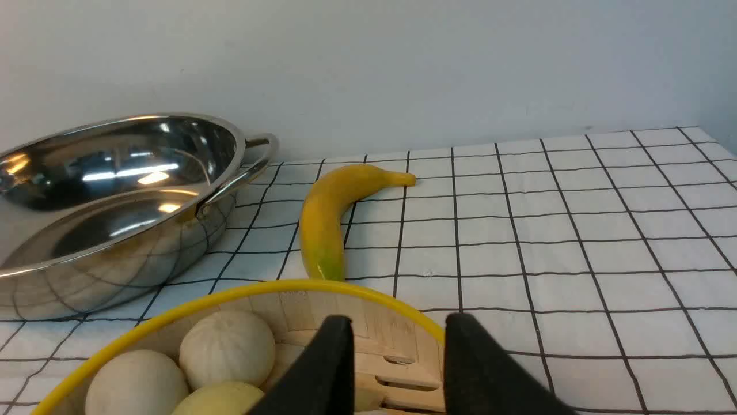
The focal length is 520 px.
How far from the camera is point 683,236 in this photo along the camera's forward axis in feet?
1.322

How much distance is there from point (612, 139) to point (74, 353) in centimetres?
52.7

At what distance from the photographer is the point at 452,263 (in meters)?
0.411

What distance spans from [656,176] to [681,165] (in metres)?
0.034

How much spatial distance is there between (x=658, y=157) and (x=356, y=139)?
1.008 ft

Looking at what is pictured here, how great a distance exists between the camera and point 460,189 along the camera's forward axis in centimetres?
50.7

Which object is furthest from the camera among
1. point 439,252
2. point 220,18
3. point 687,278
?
point 220,18

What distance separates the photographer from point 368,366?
32.5 centimetres

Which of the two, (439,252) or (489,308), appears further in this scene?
(439,252)

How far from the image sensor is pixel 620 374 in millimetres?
305

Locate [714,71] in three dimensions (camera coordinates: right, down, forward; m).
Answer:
(0.329, -0.143, 0.514)

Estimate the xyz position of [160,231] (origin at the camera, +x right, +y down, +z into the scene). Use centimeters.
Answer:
(-15.7, 1.0, 37.6)

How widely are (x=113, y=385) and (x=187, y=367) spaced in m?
0.037

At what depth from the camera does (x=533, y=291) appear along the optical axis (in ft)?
1.223

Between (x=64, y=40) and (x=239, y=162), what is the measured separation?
268 millimetres

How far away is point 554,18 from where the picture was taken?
497 millimetres

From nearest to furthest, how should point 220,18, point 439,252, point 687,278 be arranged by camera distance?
point 687,278
point 439,252
point 220,18

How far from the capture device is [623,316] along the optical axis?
341mm

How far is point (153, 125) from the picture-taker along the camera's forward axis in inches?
21.36

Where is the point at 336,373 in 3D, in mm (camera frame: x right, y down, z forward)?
(-8, 28, 93)

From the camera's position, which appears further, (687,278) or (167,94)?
(167,94)

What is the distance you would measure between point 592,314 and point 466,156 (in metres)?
0.258

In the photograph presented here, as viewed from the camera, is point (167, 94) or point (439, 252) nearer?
point (439, 252)
